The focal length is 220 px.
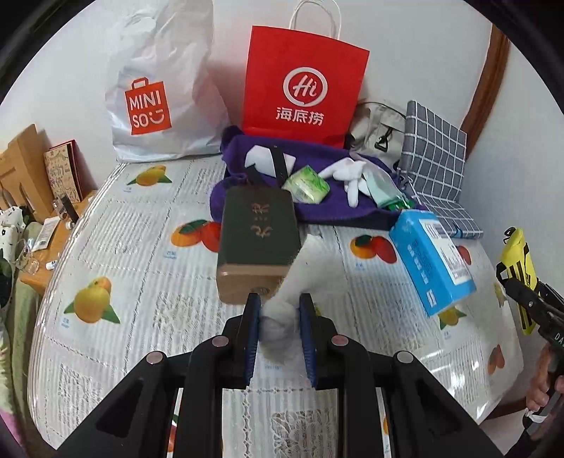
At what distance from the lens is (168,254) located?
24.3 centimetres

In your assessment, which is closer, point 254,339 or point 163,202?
point 254,339

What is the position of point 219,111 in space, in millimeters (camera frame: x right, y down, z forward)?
(-112, -253, 344)

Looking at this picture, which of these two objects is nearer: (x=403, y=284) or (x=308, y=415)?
(x=308, y=415)

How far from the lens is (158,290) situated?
0.695 ft

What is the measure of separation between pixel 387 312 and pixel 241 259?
0.19m

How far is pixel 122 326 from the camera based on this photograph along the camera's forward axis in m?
0.17

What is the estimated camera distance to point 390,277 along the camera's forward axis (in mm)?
276

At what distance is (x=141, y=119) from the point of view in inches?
10.50

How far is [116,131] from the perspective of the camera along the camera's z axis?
28.4 cm

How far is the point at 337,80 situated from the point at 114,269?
48.3 cm

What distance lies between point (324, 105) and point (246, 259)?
35.9 centimetres

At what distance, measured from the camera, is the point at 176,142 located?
0.33 m

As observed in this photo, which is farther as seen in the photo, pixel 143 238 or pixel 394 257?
pixel 394 257

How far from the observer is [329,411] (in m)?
0.16

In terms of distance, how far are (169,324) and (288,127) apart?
1.329ft

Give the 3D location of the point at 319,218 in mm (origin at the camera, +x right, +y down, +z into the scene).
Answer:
(56, -36, 292)

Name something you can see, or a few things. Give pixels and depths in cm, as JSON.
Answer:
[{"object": "purple open bag", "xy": [317, 197], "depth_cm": 32.1}, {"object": "fruit-print tablecloth", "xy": [140, 254], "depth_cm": 23.5}, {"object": "beige bag", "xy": [377, 130], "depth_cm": 41.5}, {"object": "white Miniso bag", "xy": [154, 102], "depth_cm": 24.7}, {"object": "white cloth", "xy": [310, 267], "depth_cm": 12.6}, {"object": "blue tissue box", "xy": [429, 260], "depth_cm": 23.8}]
